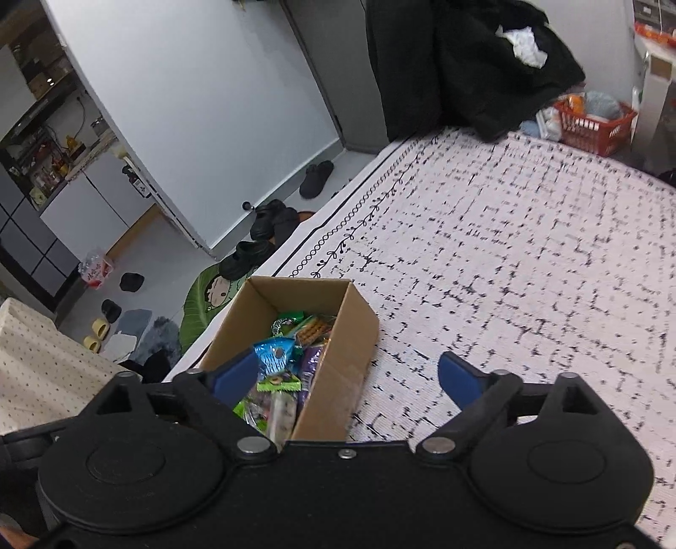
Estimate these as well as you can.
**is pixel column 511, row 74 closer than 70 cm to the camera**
Yes

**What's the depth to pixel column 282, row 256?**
Roughly 0.518 m

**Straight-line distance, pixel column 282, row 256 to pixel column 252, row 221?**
Roughly 1.009 m

